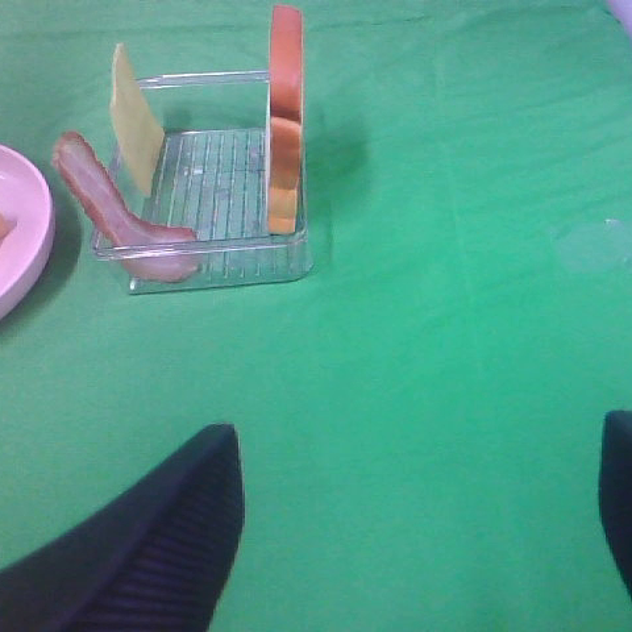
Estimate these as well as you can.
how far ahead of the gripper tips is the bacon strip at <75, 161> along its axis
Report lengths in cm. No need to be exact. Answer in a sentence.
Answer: Along the tool axis, the bacon strip at <75, 161> sits beyond the tool tip by 30cm.
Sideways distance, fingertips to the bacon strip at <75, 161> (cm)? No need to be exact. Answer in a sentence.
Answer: Seen from the wrist camera, the bacon strip at <75, 161> is offset from the fingertips by 20cm to the left.
